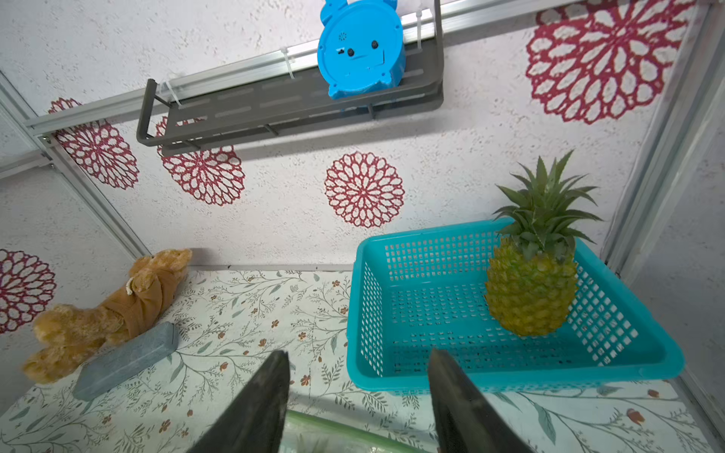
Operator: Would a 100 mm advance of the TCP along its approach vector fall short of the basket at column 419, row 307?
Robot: Yep
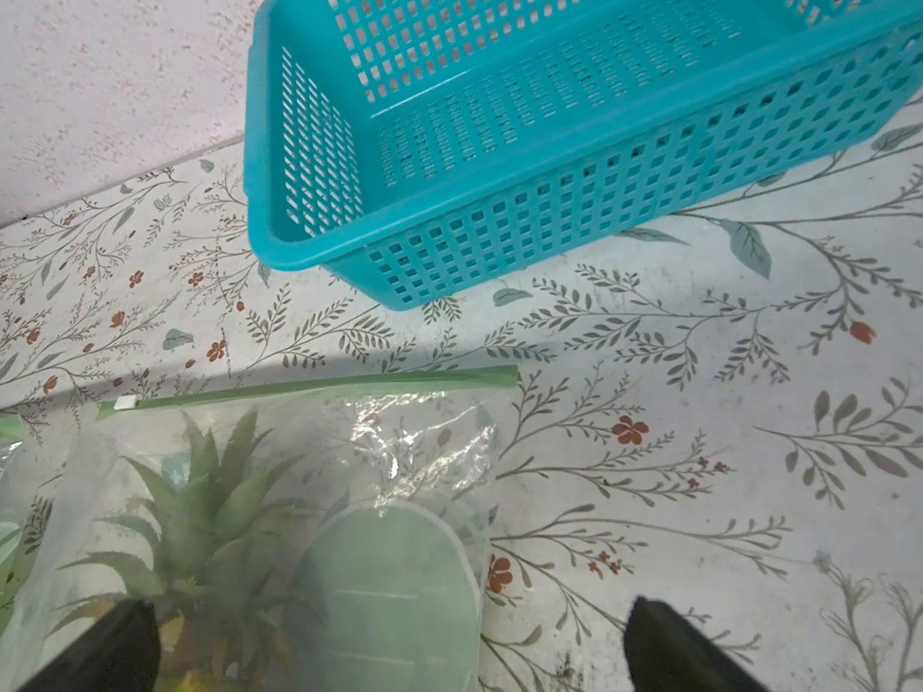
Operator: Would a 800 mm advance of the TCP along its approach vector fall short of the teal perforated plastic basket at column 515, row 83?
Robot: Nope
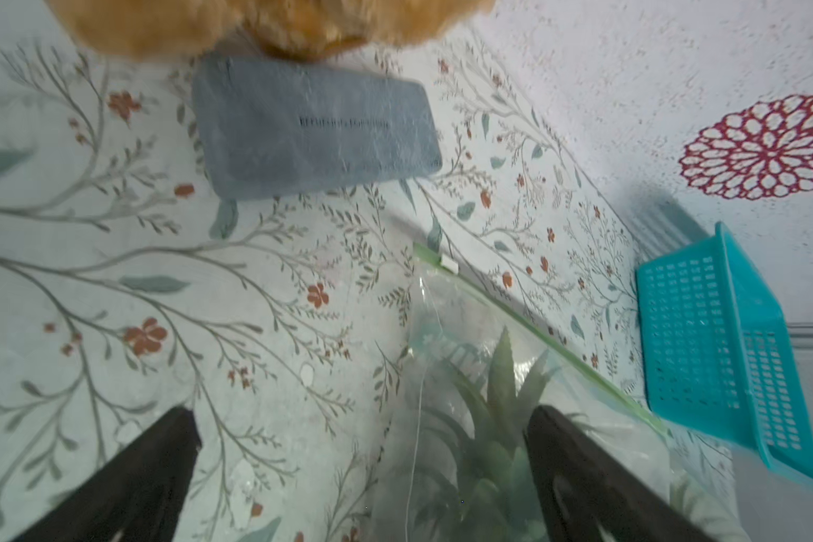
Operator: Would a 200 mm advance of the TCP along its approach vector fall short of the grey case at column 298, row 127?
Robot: Nope
